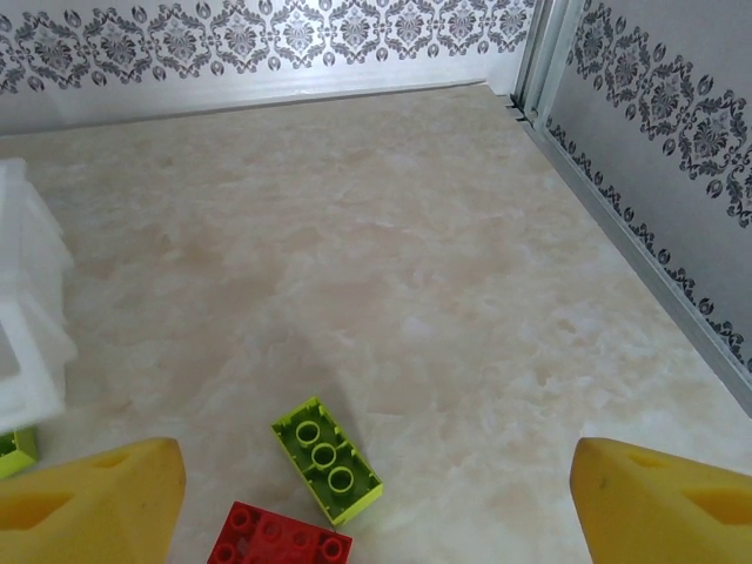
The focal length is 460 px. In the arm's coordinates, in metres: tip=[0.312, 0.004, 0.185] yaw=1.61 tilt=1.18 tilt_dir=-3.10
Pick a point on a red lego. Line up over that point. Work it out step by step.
Red lego: at (256, 535)
Where the gripper would land: below the picture
Gap right in the picture ≈ -0.060 m
Gap up in the picture ≈ 0.022 m
Picture right, in the arm's axes = (cos(yaw), sin(yaw)) = (cos(1.61), sin(1.61)) = (-0.039, 0.999)
Picture up, in the arm's axes = (-sin(yaw), cos(yaw)) = (-0.999, -0.039)
Move = gap right * picture right + gap up * picture up = -0.060 * (-0.039, 0.999) + 0.022 * (-0.999, -0.039) = (-0.020, -0.061) m
New position = tip + move = (0.312, 0.004) + (-0.020, -0.061) = (0.292, -0.057) m
Length of the move = sqrt((-0.020)^2 + (-0.061)^2) = 0.064 m
Already lined up (within 0.02 m)? 0.064 >= 0.02, so no
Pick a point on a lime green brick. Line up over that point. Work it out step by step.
Lime green brick: at (337, 475)
Where the gripper would land: below the picture
Gap right in the picture ≈ -0.022 m
Gap up in the picture ≈ 0.052 m
Picture right, in the arm's axes = (cos(yaw), sin(yaw)) = (cos(1.61), sin(1.61)) = (-0.039, 0.999)
Picture up, in the arm's axes = (-sin(yaw), cos(yaw)) = (-0.999, -0.039)
Move = gap right * picture right + gap up * picture up = -0.022 * (-0.039, 0.999) + 0.052 * (-0.999, -0.039) = (-0.051, -0.024) m
New position = tip + move = (0.312, 0.004) + (-0.051, -0.024) = (0.261, -0.020) m
Length of the move = sqrt((-0.051)^2 + (-0.024)^2) = 0.056 m
Already lined up (within 0.02 m)? 0.056 >= 0.02, so no
